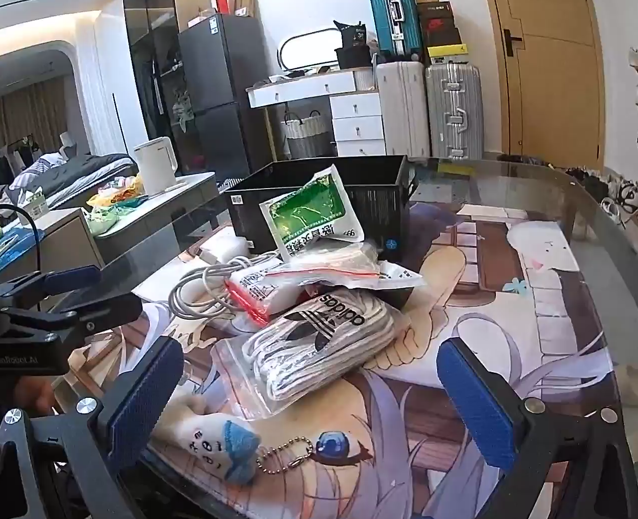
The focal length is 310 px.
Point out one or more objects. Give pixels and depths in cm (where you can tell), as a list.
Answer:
- green-and-white sachet (313, 212): 26.3 cm
- open black box (376, 197): 25.6 cm
- blue bow (240, 446): 11.6 cm
- glass table (597, 228)

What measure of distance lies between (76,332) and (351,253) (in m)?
0.181

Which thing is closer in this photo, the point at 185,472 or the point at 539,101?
the point at 185,472

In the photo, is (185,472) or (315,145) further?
(315,145)

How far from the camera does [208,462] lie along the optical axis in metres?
0.118

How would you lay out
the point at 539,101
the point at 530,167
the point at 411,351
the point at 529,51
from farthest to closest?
1. the point at 539,101
2. the point at 529,51
3. the point at 530,167
4. the point at 411,351

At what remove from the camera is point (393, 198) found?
0.252m

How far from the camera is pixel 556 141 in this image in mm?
1730

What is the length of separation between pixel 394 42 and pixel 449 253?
6.143 ft

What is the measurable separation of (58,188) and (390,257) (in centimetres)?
207.0

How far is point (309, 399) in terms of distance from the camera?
0.553 ft

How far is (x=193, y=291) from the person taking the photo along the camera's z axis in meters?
0.236

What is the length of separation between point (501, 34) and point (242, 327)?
2.515 meters

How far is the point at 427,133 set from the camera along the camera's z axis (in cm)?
175.3

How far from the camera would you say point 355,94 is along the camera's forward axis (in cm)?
181.3

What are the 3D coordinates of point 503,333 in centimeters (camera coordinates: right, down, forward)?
(12.9, 5.2, 18.4)

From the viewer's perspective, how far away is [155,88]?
7.806 ft

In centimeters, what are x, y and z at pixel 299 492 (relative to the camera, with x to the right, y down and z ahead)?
(-0.9, 11.2, 11.8)
